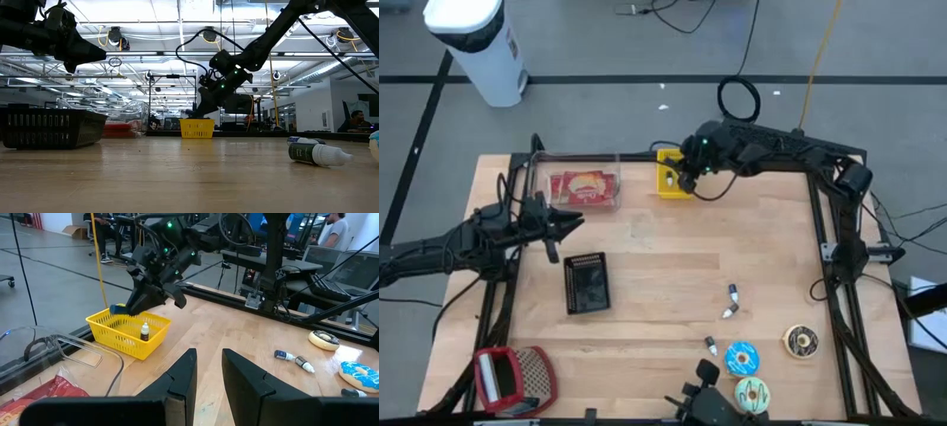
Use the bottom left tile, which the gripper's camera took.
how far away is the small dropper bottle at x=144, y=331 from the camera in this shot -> 40.2 cm
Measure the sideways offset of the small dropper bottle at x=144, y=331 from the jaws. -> left by 11.0 cm
